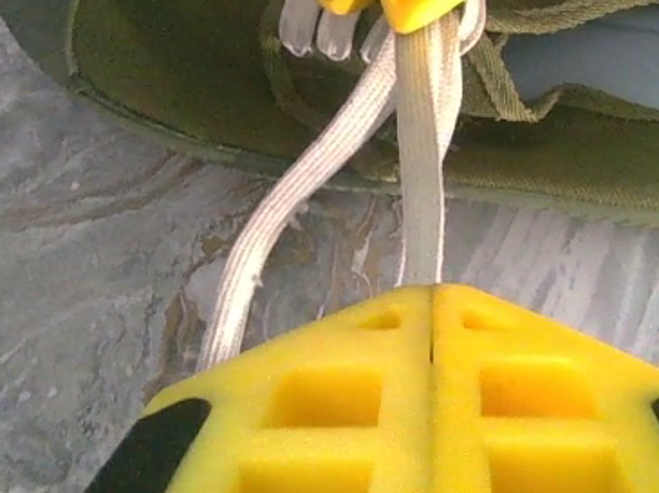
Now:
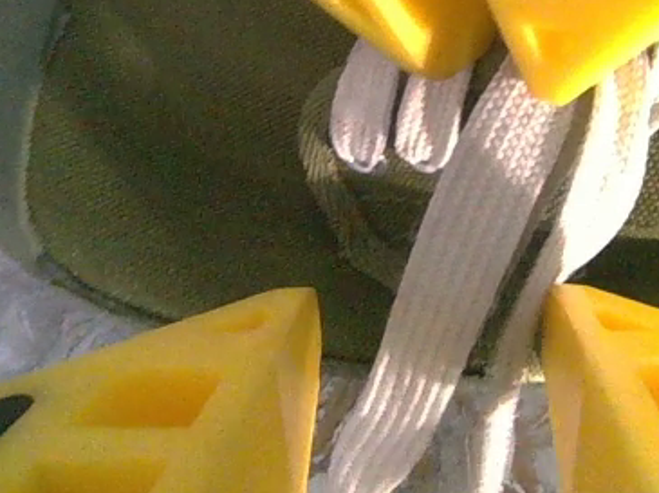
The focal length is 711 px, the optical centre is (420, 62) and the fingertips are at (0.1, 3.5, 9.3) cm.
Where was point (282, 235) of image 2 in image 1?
[240, 86]
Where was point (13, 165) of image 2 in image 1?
[65, 12]
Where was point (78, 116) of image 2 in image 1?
out of view
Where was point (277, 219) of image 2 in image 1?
[237, 76]
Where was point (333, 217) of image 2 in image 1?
[274, 81]
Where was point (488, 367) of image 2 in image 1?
[358, 167]
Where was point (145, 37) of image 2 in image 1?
out of view
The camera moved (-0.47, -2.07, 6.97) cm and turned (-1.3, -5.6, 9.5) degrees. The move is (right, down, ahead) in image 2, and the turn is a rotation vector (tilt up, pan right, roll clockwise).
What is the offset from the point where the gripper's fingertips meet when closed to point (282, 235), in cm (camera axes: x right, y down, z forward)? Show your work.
In image 1: (240, 86)
Lens distortion: small
Without the rotation = (240, 86) rotated by (1.3, 5.6, -9.5) degrees = (317, 93)
Parallax in y = 93 - 235 = -142 px
Pixels from centre = 93 - 62 = 31 px
Depth = (focal length × move down - pixels from centre × move ahead) / parallax = (711 × (-2.07) - 31 × 6.97) / (-142) = (-1471.77 - 216.07) / (-142) = -1687.84 / (-142) = 11.9 cm
Right of the camera = (x - centre x) × depth / focal length = (282 - 420) × 11.9 / 711 = -2.3 cm
Down from the camera = (y - centre y) × depth / focal length = (235 - 62) × 11.9 / 711 = 2.9 cm
From the fingertips = (right, down, depth) - fingertips = (-2.3, 2.9, 11.9) - (0.1, 3.5, 9.3) = (-2.4, -0.6, 2.6) cm
Between the fingers? no
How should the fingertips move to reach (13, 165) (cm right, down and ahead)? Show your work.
In image 1: (65, 12)
Lens distortion: small
Without the rotation = (65, 12) rotated by (1.3, 5.6, -9.5) degrees = (143, 50)
Parallax in x = 143 - 13 = 130 px
Pixels from centre = 143 - 420 = -277 px
Depth = (focal length × move right - pixels from centre × move ahead) / parallax = (711 × (-0.47) - (-277) × 6.97) / 130 = (-334.17 - (-1930.69)) / 130 = 1596.52 / 130 = 12.3 cm
Right of the camera = (x - centre x) × depth / focal length = (13 - 420) × 12.3 / 711 = -7.0 cm
Down from the camera = (y - centre y) × depth / focal length = (165 - 62) × 12.3 / 711 = 1.8 cm
From the fingertips = (right, down, depth) - fingertips = (-7.0, 1.8, 12.3) - (0.1, 3.5, 9.3) = (-7.1, -1.7, 3.0) cm
Between the fingers? no
